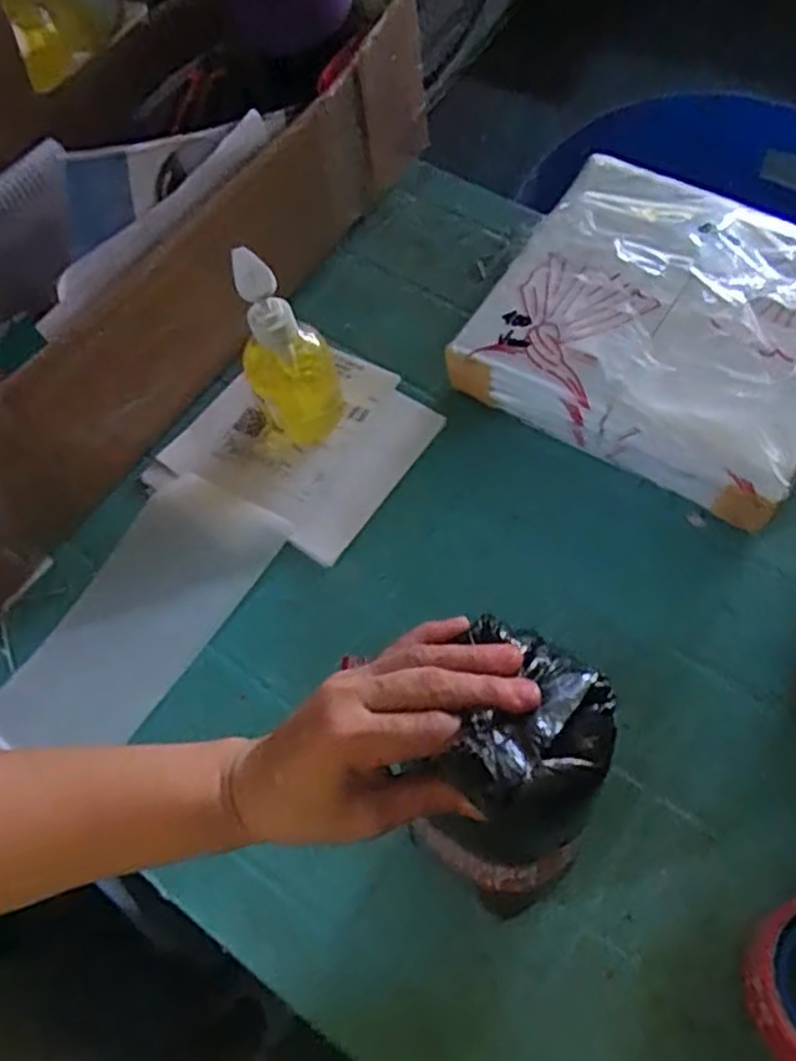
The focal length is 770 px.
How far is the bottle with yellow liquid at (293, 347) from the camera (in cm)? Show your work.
Edges: (231, 250), (325, 439)
Physical size ≈ 15.1 cm
Apparent size = √((325 - 231)² + (439 - 250)²) = 211 px
Distance from the camera = focal length × physical size / apparent size = 770 × 15.1 / 211 = 55.1 cm
